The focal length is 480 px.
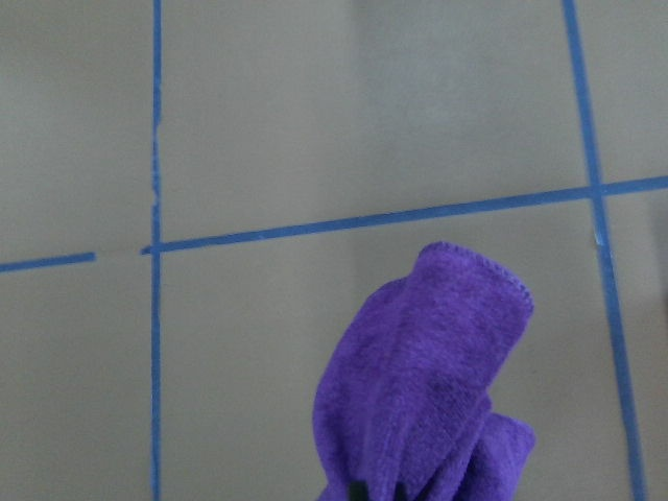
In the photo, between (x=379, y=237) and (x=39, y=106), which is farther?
(x=39, y=106)

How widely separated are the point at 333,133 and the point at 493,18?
0.569 ft

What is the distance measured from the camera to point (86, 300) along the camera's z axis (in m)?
0.494

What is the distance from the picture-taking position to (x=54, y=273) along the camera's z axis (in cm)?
50.8

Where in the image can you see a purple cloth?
[429,386]

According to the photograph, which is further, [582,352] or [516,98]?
[516,98]

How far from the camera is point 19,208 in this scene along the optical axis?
0.532 metres

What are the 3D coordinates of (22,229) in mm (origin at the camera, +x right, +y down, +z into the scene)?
(-342, -22, 527)

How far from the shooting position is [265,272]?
0.449 meters

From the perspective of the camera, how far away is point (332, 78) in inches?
18.07

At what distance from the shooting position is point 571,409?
1.220ft

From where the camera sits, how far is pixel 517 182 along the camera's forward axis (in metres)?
0.404

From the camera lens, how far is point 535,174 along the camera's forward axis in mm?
401

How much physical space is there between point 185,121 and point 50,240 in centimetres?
19.5

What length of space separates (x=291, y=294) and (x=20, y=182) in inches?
13.63

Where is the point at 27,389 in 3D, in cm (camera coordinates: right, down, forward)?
(-31.8, 14.6, 49.7)

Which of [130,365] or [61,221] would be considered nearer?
[130,365]

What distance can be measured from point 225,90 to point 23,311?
31.8 cm
